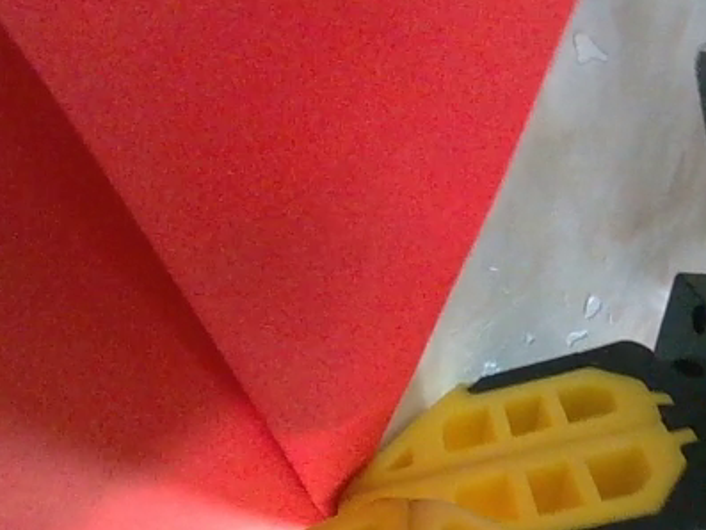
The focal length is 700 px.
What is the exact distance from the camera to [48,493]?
94mm

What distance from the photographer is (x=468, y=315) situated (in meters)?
0.152

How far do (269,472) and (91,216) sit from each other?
0.182 ft

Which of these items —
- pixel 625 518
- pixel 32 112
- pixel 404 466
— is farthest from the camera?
pixel 404 466

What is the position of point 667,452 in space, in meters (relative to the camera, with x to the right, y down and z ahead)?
(0.054, 0.032, 0.115)

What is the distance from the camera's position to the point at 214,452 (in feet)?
0.363

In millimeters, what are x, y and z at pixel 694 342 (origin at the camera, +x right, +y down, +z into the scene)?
(77, 18, 152)

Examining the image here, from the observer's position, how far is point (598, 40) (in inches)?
6.29

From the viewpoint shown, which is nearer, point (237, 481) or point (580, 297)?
point (237, 481)

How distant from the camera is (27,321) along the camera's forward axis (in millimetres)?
85

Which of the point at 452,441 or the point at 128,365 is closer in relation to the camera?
the point at 128,365

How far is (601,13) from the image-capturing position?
15.8 cm

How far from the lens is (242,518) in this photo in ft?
0.391

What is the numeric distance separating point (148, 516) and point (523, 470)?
6.3 centimetres

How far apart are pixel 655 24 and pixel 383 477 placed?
134mm

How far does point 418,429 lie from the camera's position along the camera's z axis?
0.141 m
